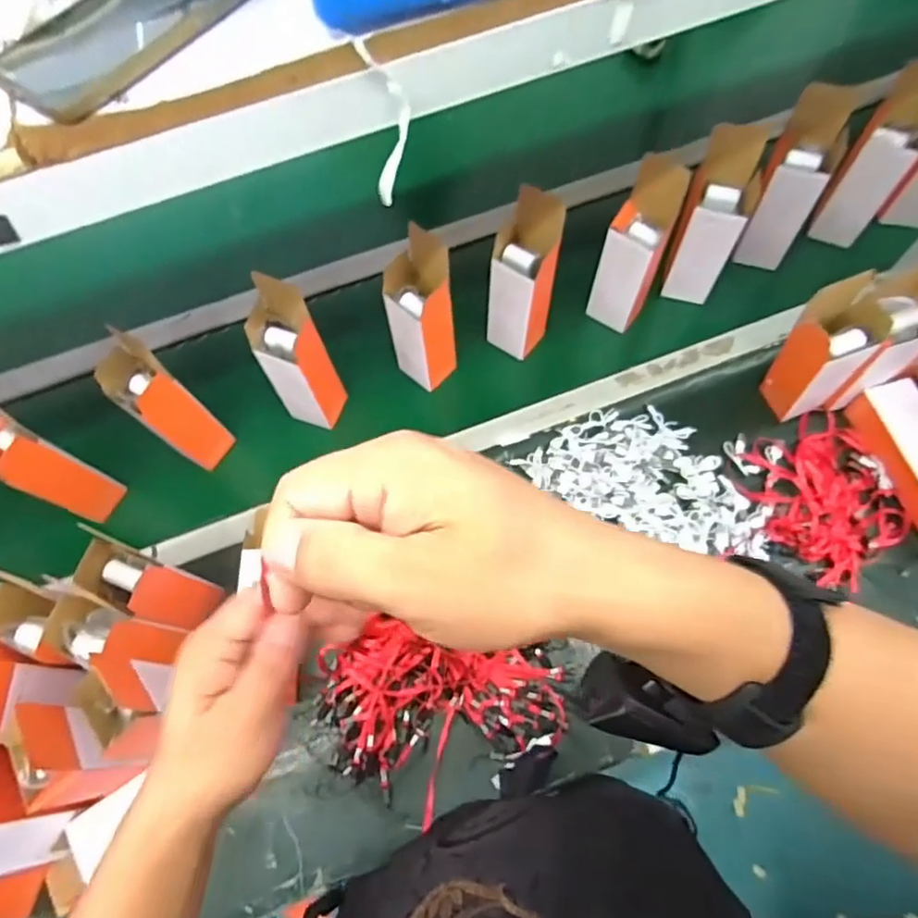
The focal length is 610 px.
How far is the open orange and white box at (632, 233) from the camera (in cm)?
79.0
